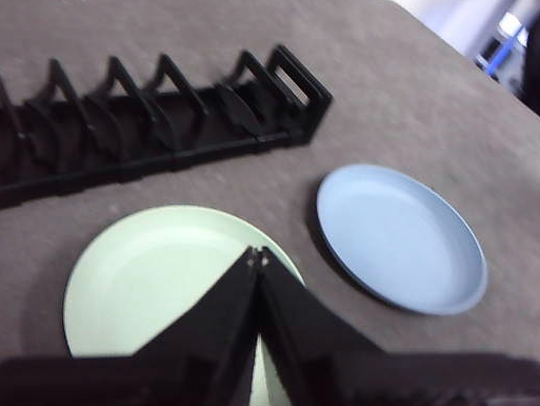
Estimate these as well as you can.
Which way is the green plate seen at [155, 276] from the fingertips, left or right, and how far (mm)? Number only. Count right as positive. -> -88
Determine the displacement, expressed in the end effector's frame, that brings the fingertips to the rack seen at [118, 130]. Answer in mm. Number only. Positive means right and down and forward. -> (-142, 65, 355)
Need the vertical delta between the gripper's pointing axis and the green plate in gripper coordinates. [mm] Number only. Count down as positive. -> 161
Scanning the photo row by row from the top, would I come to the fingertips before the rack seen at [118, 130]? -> no
